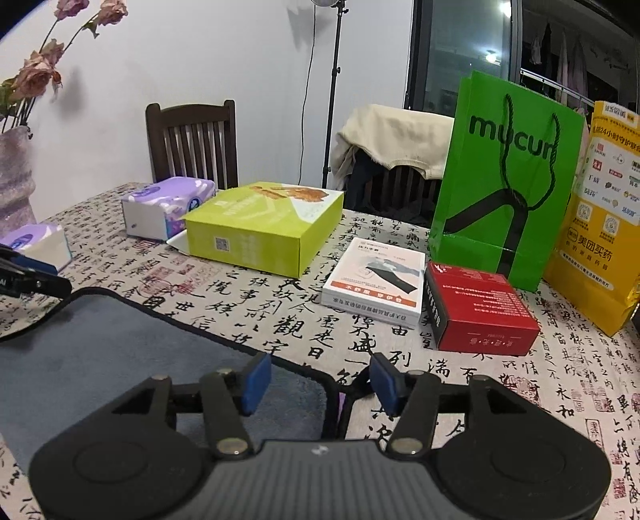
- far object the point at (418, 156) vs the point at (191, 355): the point at (418, 156)
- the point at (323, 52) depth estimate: 122.7 centimetres
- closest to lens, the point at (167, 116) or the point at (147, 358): the point at (147, 358)
